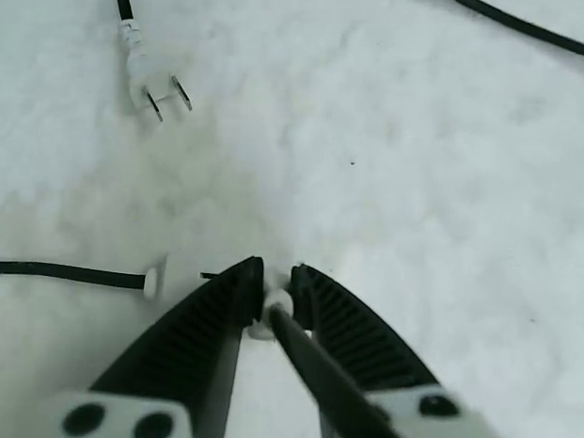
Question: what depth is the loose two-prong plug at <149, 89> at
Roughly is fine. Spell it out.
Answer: seven inches

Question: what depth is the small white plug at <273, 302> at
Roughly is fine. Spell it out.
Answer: five inches

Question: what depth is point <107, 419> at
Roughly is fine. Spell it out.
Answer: three inches

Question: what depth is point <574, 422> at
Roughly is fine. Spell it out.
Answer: six inches

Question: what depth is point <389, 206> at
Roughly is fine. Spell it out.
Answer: seven inches

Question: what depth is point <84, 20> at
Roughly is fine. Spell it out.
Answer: eight inches

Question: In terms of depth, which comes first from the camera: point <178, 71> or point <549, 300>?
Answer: point <549, 300>

